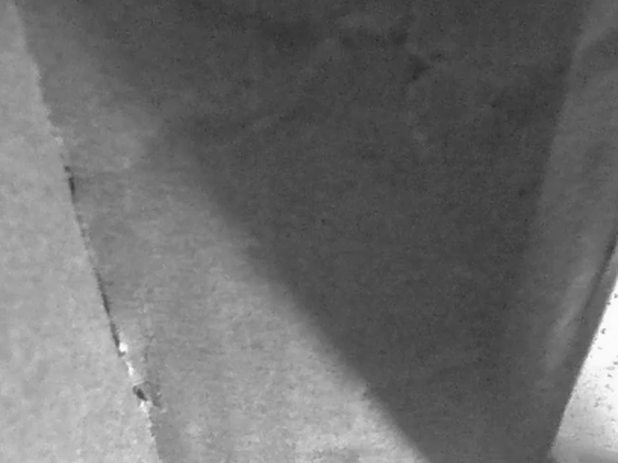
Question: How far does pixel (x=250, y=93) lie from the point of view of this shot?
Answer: about 4.8 cm

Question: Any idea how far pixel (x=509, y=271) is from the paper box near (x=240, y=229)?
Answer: about 2.7 cm

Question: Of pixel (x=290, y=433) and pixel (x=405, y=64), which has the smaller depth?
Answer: pixel (x=405, y=64)

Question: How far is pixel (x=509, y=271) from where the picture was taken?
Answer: about 5.9 cm

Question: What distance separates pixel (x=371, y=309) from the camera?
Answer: about 6.2 cm

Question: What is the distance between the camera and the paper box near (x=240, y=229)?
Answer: about 5.6 cm

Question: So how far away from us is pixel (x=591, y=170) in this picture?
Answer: about 5.2 cm

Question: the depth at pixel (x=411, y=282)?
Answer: about 6.0 cm

